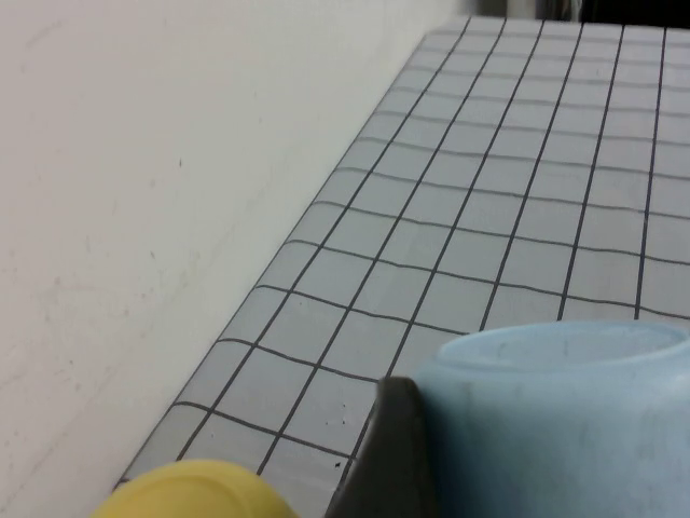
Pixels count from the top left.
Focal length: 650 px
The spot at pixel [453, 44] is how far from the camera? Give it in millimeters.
Approx. 805 millimeters
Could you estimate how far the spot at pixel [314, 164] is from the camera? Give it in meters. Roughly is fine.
Approx. 0.51 meters
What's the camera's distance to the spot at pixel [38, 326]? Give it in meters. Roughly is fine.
Approx. 0.29 meters
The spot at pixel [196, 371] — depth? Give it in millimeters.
Approx. 409 millimeters
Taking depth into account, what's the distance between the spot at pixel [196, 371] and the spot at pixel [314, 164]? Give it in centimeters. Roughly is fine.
Approx. 19 centimeters
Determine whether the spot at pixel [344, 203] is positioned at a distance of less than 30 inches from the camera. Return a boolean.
True
